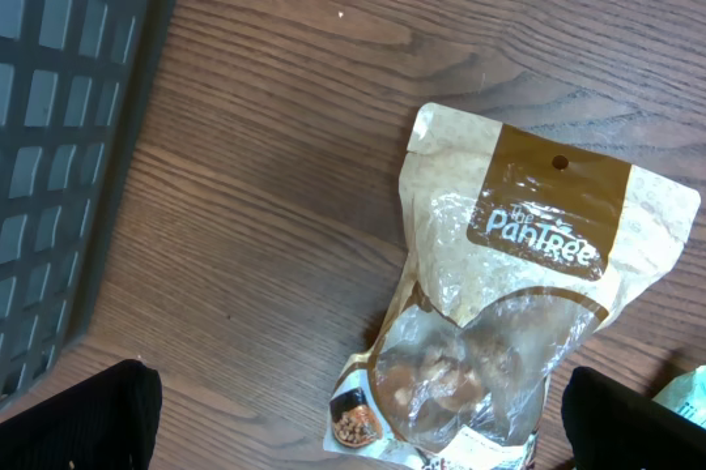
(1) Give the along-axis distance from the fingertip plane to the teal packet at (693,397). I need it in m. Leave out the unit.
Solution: 0.094
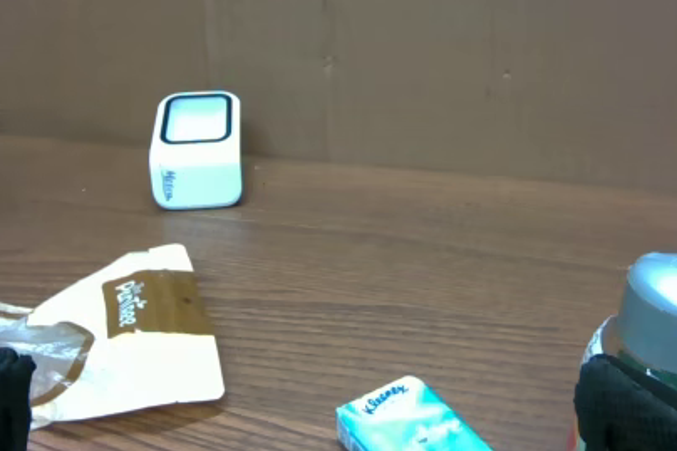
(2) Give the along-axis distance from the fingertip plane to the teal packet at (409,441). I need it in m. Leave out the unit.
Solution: 0.117
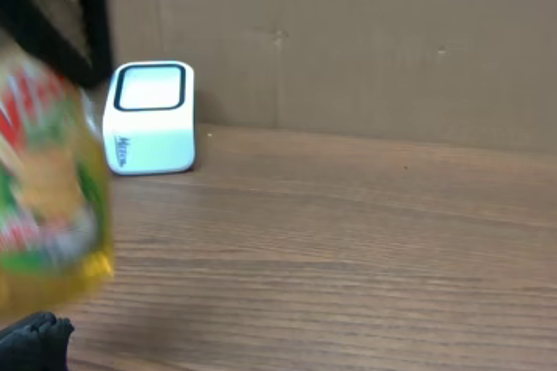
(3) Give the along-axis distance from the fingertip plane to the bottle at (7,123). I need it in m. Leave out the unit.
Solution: 0.094
